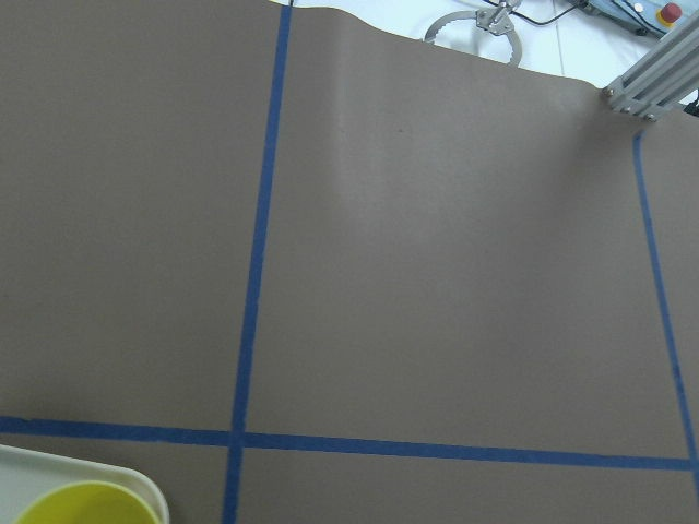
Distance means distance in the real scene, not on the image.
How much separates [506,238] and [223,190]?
258 millimetres

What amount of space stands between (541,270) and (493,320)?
0.076 metres

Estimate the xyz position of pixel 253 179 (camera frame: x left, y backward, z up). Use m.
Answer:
(0.080, -0.422, 0.071)

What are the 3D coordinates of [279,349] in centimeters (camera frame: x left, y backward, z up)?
(5.3, -38.1, -6.4)

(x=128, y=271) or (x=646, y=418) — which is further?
(x=646, y=418)

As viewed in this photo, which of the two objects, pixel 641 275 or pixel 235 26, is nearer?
pixel 235 26

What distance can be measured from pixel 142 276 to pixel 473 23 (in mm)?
585

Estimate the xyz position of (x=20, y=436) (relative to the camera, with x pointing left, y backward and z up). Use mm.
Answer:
(208, -319, -108)

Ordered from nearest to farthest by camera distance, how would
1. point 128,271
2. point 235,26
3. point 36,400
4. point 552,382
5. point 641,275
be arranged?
point 36,400
point 128,271
point 552,382
point 235,26
point 641,275

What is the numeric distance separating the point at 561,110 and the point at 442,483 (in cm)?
40.4

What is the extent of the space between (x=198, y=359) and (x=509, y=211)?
311 millimetres

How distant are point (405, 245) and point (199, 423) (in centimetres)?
21.7

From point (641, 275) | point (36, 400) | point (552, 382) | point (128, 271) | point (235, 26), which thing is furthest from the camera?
point (641, 275)

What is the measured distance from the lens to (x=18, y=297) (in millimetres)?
344

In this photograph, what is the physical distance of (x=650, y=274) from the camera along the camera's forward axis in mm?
507

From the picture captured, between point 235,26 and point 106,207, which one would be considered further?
point 235,26

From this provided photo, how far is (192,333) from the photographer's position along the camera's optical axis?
36.8 cm

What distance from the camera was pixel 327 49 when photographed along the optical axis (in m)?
0.487

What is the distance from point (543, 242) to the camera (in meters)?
0.483

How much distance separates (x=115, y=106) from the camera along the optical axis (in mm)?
409

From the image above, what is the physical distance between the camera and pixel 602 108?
568 millimetres

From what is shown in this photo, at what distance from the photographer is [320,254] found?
1.365 feet

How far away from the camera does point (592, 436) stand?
1.407 feet
